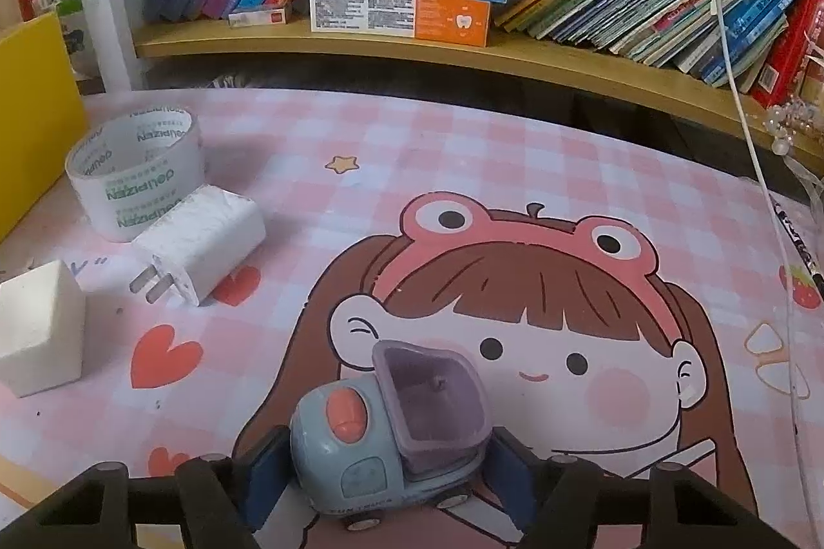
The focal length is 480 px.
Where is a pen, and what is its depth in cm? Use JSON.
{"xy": [783, 218], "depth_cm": 26.1}
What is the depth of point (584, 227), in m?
0.244
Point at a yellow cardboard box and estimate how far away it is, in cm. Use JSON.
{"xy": [10, 107], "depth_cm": 21.6}
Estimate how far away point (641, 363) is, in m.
0.186
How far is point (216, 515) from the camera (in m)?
0.071
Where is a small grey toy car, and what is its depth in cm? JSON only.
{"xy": [397, 435], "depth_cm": 10.9}
